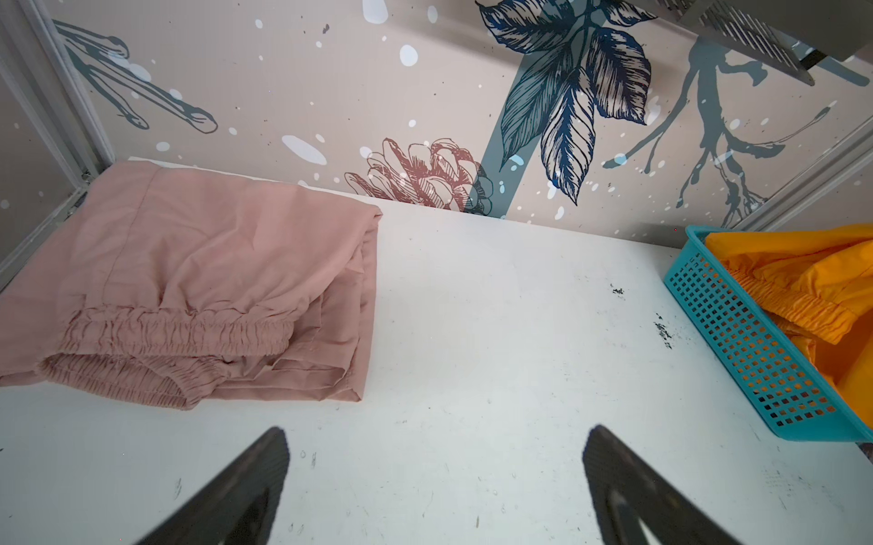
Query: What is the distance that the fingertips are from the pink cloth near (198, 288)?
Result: 12.2 inches.
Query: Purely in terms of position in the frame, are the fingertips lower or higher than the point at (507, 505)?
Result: Higher.
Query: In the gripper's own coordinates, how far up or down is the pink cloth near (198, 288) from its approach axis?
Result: Down 2.6 inches.
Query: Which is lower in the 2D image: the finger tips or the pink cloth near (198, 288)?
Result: The finger tips.
